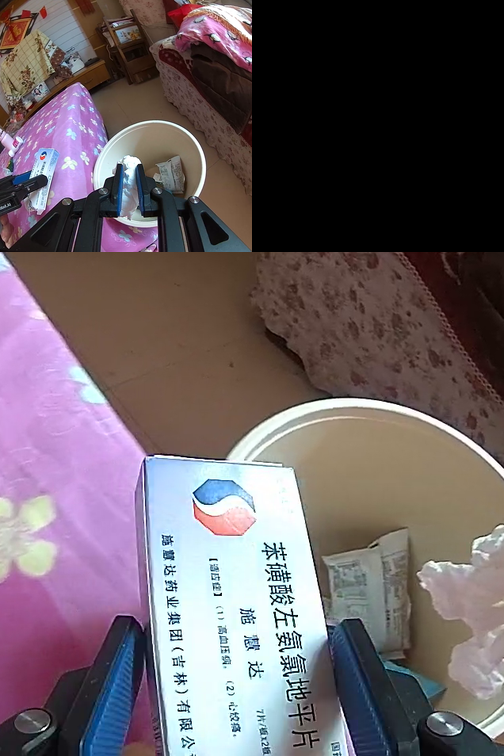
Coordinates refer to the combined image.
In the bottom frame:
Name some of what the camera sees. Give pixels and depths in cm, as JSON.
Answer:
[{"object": "white medicine box", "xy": [244, 672], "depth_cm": 10.8}]

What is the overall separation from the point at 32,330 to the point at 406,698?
0.254 meters

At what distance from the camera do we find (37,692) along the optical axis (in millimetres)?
140

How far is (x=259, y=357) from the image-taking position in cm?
94.6

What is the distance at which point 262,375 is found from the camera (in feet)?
3.004

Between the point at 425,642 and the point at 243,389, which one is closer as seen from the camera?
the point at 425,642

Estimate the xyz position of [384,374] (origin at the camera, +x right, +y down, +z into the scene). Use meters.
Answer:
(0.205, -0.200, 0.718)

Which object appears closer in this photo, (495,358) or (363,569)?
(363,569)

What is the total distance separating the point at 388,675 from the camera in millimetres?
94

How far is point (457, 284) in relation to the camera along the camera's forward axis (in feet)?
1.665

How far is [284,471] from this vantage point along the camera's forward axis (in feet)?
0.472

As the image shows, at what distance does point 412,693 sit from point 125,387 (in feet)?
2.755

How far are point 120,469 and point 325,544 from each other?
0.323 m

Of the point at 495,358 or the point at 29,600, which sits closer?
the point at 29,600

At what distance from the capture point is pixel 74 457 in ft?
0.642

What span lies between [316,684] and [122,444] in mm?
137

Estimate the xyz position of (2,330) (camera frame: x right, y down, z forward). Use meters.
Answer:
(-0.139, -0.099, 0.236)

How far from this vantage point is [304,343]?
0.873 m
